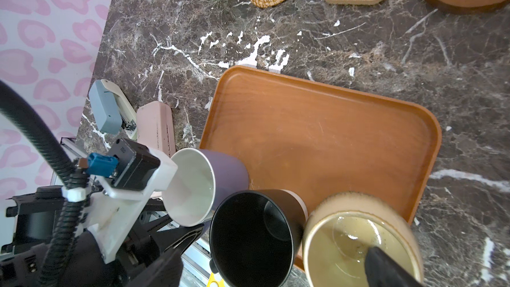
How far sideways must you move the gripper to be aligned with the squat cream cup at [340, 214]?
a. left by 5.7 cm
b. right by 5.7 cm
b
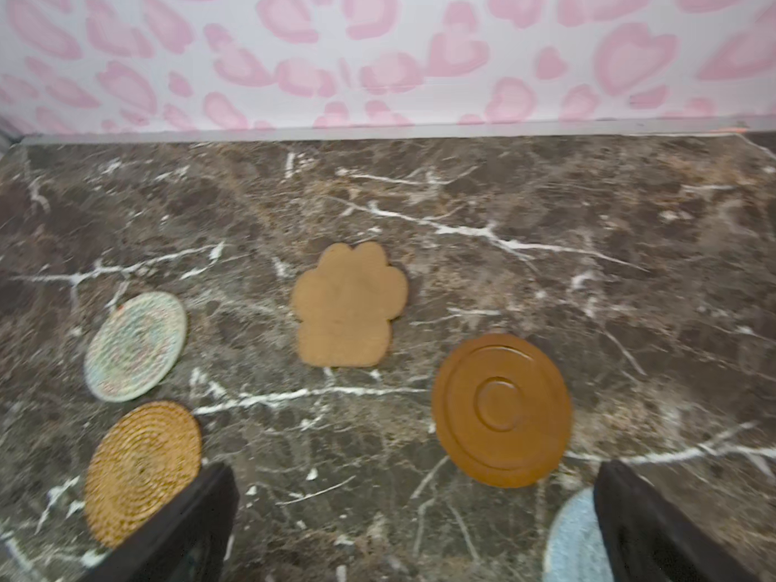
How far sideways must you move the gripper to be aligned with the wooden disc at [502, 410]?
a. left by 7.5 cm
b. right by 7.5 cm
b
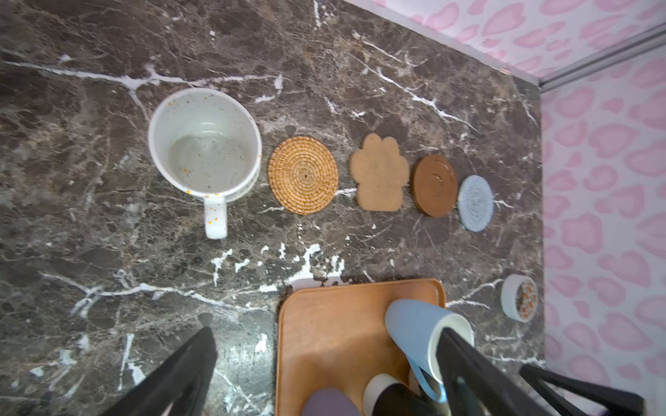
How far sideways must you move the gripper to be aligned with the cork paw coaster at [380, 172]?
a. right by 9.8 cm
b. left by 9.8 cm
a
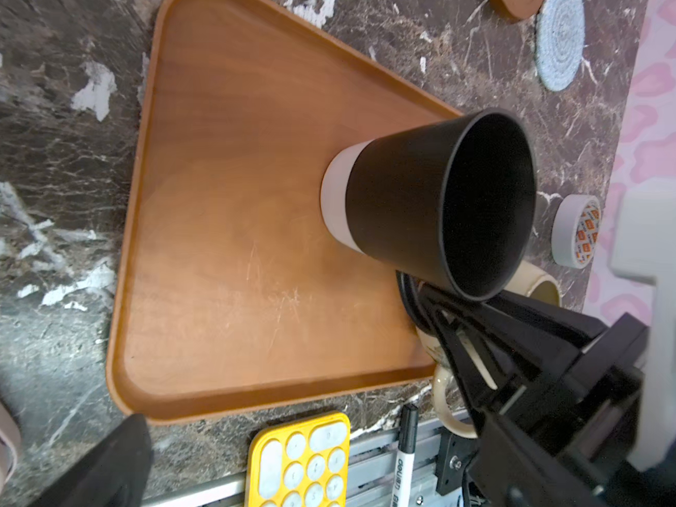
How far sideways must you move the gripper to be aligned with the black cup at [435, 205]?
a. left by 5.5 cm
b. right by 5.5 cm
b
